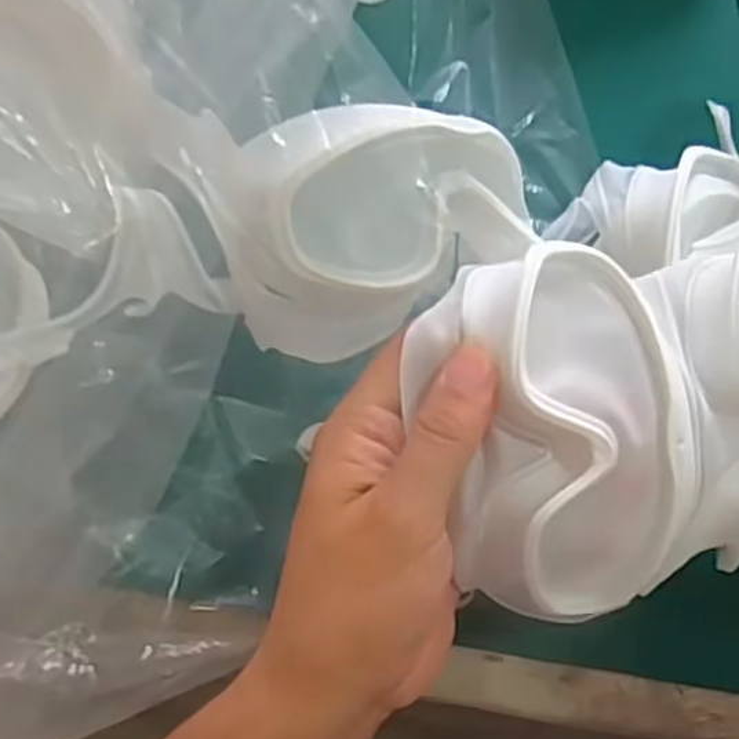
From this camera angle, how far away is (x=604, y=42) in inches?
15.17

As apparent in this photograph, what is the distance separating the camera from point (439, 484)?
241 mm

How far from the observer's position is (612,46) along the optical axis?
1.265ft

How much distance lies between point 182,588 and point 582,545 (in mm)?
157

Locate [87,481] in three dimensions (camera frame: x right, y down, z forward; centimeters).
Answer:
(-9.2, 4.2, 30.4)

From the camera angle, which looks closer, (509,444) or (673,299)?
(509,444)

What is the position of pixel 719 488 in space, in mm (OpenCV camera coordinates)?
(116, 40, 258)

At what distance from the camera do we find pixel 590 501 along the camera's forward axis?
0.243 meters

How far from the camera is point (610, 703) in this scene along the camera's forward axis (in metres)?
0.304

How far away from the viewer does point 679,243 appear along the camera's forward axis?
0.304 meters

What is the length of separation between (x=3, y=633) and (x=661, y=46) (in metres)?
0.353

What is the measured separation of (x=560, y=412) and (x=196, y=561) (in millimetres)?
159

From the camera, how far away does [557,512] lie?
243mm

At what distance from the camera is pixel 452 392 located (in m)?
0.256

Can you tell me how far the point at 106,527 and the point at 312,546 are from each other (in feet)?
0.306

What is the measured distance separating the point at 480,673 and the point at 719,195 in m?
0.207

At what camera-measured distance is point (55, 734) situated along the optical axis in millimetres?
278

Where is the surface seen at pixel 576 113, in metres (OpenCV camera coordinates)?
(0.092, -0.106, 0.371)

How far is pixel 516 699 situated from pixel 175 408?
16.8 centimetres
